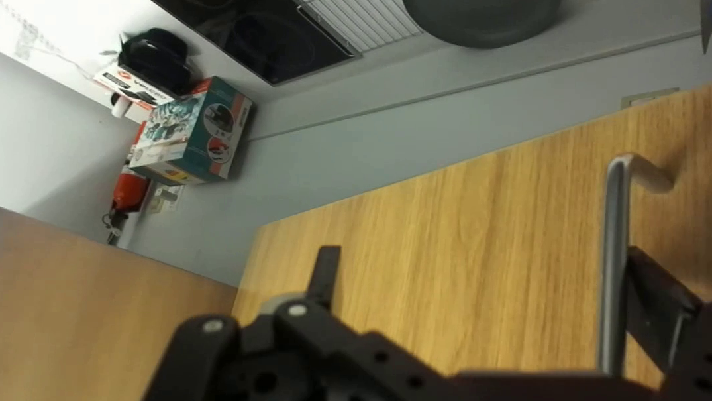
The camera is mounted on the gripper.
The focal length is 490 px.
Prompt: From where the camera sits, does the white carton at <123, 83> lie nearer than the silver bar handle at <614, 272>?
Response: no

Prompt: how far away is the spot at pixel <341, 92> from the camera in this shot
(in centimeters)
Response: Estimated at 116.8 cm.

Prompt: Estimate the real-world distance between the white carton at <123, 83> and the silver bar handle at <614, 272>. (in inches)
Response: Roughly 56.0 in in a straight line.

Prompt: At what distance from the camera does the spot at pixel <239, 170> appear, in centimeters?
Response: 134.3 cm, roughly.

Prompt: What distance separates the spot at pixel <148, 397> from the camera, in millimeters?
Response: I'd estimate 90 mm.

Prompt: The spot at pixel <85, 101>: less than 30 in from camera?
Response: no

